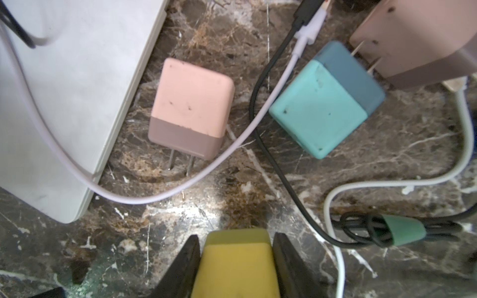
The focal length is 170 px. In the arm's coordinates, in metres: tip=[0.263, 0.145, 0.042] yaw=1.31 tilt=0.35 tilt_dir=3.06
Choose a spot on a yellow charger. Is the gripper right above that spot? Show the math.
Yellow charger: pixel (236, 268)
Where the gripper would land: (238, 243)
Gap right in the image ≈ 0.001 m
Gap up in the image ≈ 0.001 m
Image right, in the arm's axes = (cos(yaw), sin(yaw)) = (cos(1.31), sin(1.31)) = (0.258, 0.966)
Image up, in the arm's axes = (-sin(yaw), cos(yaw)) = (-0.966, 0.258)
Move = gap right × image right + gap up × image up = 0.001 × (0.258, 0.966) + 0.001 × (-0.966, 0.258) = (-0.001, 0.001) m
Goal = tip + move = (0.263, 0.145) + (-0.001, 0.001) = (0.262, 0.146) m
Distance to move = √((-0.001)² + 0.001²) = 0.001 m
Lined up (within 0.02 m)? 0.001 < 0.02, so yes
